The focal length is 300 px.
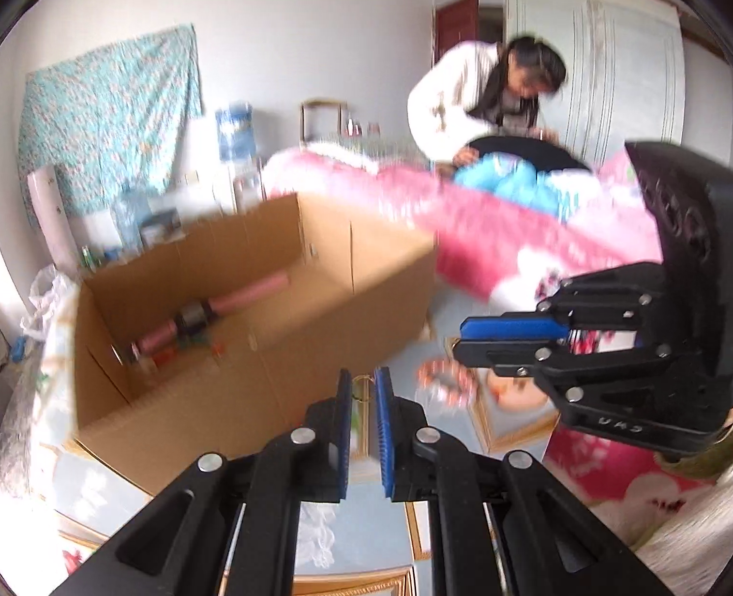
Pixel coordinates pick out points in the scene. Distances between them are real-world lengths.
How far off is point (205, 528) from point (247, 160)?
6.465 ft

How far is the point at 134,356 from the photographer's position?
255 millimetres

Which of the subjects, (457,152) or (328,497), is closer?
(328,497)

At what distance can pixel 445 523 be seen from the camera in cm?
4.7

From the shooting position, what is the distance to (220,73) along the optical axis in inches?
53.47

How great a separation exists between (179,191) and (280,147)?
0.794 metres

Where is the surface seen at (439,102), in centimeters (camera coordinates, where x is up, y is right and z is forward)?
(66.9, 25.3, 84.1)

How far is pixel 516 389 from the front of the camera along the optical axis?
0.244 metres

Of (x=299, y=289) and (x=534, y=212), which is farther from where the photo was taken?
(x=534, y=212)

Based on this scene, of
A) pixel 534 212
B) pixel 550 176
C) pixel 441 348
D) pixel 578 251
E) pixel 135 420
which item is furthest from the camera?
pixel 550 176

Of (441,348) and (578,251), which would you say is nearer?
(441,348)

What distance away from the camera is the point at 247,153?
1.631 metres

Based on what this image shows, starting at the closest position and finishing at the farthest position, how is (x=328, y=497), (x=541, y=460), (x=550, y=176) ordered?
1. (x=328, y=497)
2. (x=541, y=460)
3. (x=550, y=176)

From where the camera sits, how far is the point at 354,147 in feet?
2.584

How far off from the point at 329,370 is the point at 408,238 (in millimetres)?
137

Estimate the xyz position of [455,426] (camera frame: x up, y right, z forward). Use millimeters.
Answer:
(-106, 74, 222)

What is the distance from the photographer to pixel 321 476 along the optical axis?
0.222 ft

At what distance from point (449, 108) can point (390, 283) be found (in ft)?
3.147

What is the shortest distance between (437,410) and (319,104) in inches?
91.99

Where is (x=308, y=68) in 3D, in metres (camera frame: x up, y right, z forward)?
(1.711, -0.412, 1.695)

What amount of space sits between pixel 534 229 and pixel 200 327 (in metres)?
0.552

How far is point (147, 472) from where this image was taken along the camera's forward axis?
120 mm

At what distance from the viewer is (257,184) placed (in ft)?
5.852
